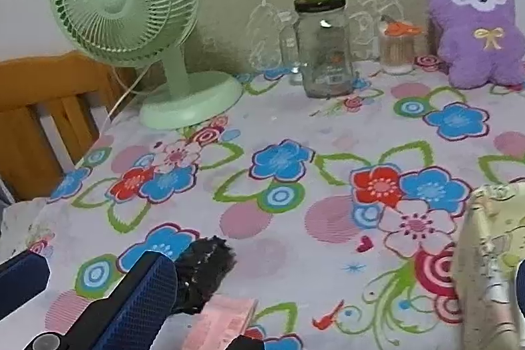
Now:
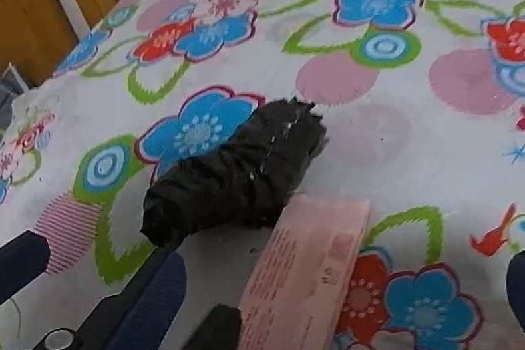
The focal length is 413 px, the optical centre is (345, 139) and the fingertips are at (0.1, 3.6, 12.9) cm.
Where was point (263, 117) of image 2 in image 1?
[194, 249]
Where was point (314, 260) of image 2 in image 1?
[219, 330]
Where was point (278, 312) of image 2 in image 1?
out of view
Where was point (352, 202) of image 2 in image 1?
[245, 299]
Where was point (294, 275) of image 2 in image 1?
[209, 338]
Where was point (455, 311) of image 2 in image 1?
out of view
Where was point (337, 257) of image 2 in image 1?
[232, 329]
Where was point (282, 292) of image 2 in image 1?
[202, 346]
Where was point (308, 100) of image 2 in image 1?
[224, 237]
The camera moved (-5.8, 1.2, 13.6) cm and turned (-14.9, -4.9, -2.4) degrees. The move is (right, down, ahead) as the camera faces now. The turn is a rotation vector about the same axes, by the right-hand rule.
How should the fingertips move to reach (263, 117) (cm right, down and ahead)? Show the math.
Match in image 1: (194, 249)
Lens distortion: too large to triangulate
Estimated depth ≈ 20.5 cm
Right of the camera = (x - centre x) * depth / focal length = (263 - 345) * 20.5 / 413 = -4.1 cm
Down from the camera = (y - centre y) * depth / focal length = (117 - 139) * 20.5 / 413 = -1.1 cm
From the fingertips = (right, down, depth) - fingertips = (-4.1, -1.1, 20.5) - (0.1, 3.6, 12.9) = (-4.2, -4.7, 7.6) cm
Between the fingers? no
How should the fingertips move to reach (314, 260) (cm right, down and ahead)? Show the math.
Match in image 1: (219, 330)
Lens distortion: too large to triangulate
Estimated depth ≈ 16.4 cm
Right of the camera ≈ -1.3 cm
Down from the camera ≈ 5.0 cm
From the fingertips = (right, down, depth) - fingertips = (-1.3, 5.0, 16.4) - (0.1, 3.6, 12.9) = (-1.4, 1.4, 3.5) cm
Between the fingers? no
